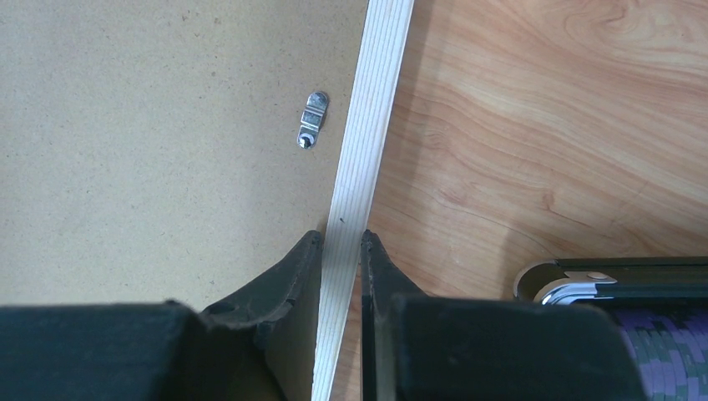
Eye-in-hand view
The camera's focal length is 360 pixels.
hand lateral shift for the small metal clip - 0.8 cm left
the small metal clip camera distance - 14.0 cm
